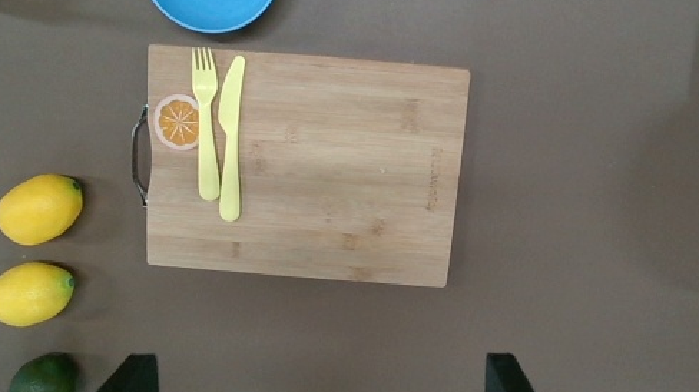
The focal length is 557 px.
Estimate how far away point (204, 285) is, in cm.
62.0
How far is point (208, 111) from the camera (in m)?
0.57
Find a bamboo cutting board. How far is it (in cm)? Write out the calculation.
Location: (325, 166)
Edge pixels: (287, 275), (305, 57)
Size in pixels = √((305 − 287)² + (275 − 57)²) = 219 px
Real size ≈ 23.5 cm
Depth = focal length × real size ÷ size in pixels = 557 × 23.5 ÷ 219 = 59.8 cm
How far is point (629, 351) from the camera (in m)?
0.63
